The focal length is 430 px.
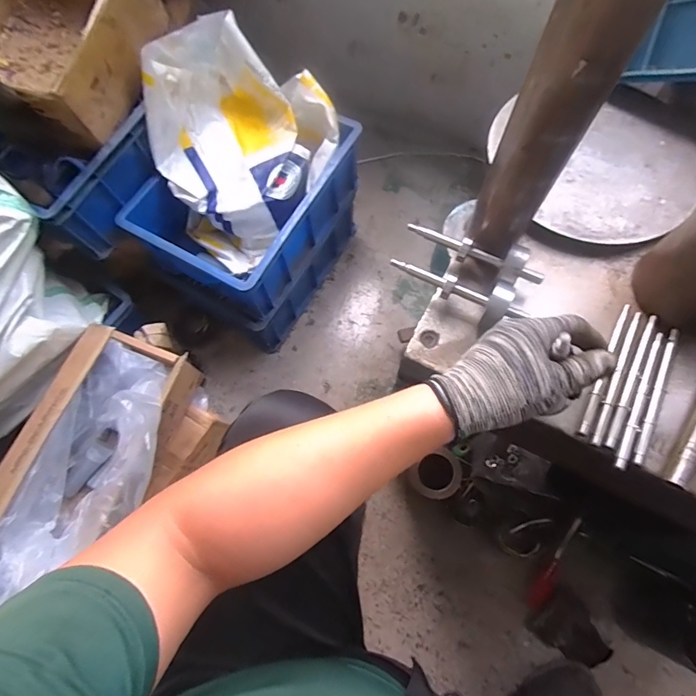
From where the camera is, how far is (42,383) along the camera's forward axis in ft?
2.51

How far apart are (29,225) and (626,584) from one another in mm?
1154

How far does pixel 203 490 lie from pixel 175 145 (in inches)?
26.45

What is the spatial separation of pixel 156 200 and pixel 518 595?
3.174 feet

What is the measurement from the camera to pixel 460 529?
805 millimetres

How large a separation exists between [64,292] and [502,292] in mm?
821

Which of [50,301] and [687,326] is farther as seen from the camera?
[50,301]

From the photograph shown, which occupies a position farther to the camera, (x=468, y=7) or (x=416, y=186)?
(x=416, y=186)

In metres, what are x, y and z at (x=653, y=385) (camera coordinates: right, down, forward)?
(0.326, 0.040, 0.459)

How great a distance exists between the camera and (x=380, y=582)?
2.621 feet

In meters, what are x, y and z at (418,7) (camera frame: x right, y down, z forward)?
(0.146, -0.708, 0.890)

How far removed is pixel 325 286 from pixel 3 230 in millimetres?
596

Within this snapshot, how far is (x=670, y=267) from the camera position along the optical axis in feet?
1.49

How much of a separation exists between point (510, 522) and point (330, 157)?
0.75 meters

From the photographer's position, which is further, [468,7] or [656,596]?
[468,7]

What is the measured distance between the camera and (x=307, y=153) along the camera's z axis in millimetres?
816

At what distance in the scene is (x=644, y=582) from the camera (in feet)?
2.49

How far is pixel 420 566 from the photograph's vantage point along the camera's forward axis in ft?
2.64

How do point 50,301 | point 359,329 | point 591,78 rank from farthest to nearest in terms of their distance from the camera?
point 359,329, point 50,301, point 591,78

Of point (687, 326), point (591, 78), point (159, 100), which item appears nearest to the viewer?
point (591, 78)

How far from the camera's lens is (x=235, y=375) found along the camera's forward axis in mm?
943

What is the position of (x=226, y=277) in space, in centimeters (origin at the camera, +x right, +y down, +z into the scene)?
(-20.5, -11.9, 71.8)

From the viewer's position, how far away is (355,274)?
1016mm
